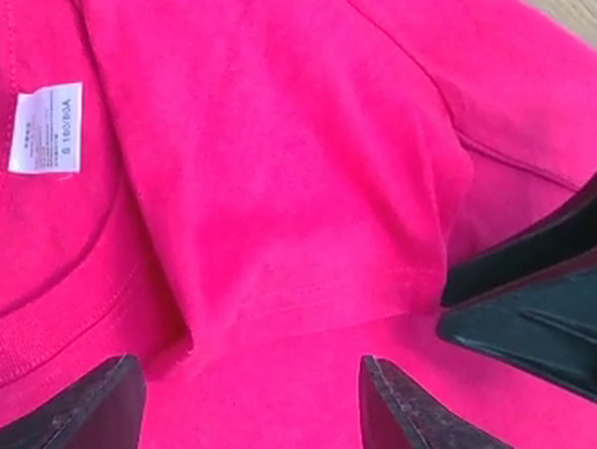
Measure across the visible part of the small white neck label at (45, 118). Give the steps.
Actual size ~ 2.4 cm
Edge pixels: (44, 173), (47, 88)
Apparent size = sqrt((47 - 44)**2 + (173 - 88)**2) = 85 px
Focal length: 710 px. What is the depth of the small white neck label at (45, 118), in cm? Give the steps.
Distance from the camera = focal length * actual size / apparent size = 710 * 2.4 / 85 = 20.0 cm
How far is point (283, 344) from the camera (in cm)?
29.2
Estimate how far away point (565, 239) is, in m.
0.332
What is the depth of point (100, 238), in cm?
23.9
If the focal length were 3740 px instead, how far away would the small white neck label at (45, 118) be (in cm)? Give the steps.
Distance from the camera = focal length * actual size / apparent size = 3740 * 2.4 / 85 = 105.6 cm
